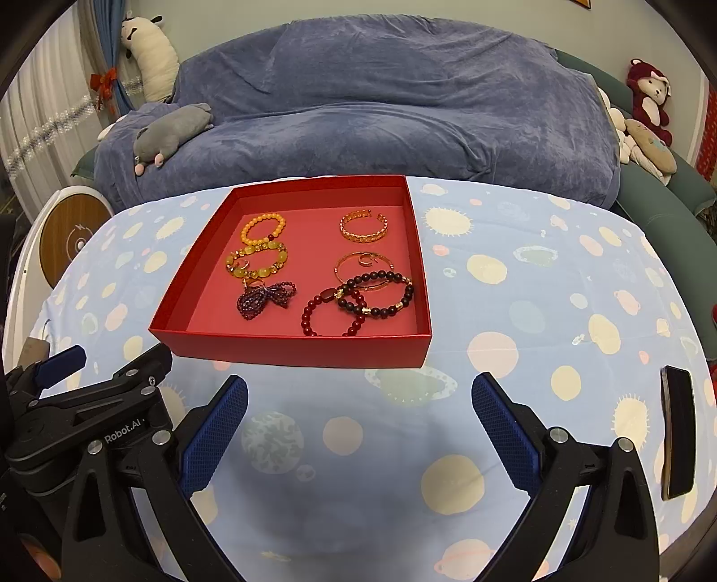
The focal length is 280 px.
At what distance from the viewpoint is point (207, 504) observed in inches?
5.77

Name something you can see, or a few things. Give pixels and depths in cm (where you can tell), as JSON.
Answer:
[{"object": "blue blanket", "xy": [381, 111], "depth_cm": 81.7}, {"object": "grey plush toy", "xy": [170, 129], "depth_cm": 77.8}, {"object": "dark phone", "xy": [676, 429]}, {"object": "shallow red box", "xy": [291, 352], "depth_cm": 20.1}, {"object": "thin gold bangle", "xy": [364, 261]}, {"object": "light blue planet-print cloth", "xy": [516, 314], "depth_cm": 24.1}]

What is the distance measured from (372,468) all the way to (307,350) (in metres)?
0.098

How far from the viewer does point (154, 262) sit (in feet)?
1.088

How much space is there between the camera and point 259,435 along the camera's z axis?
187 mm

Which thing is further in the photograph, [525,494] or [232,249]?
[232,249]

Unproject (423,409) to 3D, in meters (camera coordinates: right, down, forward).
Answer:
(0.048, 0.082, 0.194)

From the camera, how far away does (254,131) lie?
33.46 inches

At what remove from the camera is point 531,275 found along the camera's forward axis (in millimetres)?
272

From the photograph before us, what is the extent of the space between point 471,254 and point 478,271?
27 millimetres

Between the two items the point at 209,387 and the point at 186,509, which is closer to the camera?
the point at 186,509

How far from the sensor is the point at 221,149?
2.575 feet

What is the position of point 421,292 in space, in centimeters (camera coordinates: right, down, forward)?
(4.9, -0.7, 22.0)

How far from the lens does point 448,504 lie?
0.480 feet

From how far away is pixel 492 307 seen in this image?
0.815 feet

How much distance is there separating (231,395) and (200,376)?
0.169 metres

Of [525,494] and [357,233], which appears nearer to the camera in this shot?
[525,494]

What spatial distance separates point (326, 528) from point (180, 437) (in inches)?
5.65
